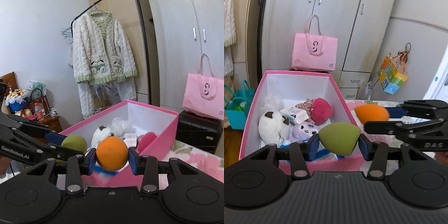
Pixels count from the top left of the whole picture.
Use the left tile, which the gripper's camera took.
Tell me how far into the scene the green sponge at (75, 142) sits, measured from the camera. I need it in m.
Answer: I'd estimate 0.171 m.
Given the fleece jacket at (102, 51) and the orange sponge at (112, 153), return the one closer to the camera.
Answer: The orange sponge is nearer.
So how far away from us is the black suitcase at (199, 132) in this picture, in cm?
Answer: Around 66.0 cm.
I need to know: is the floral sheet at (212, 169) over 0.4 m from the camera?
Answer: No.
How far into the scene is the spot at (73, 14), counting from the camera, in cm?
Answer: It's about 118.2 cm away.
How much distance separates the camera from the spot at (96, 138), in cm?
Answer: Around 35.1 cm.
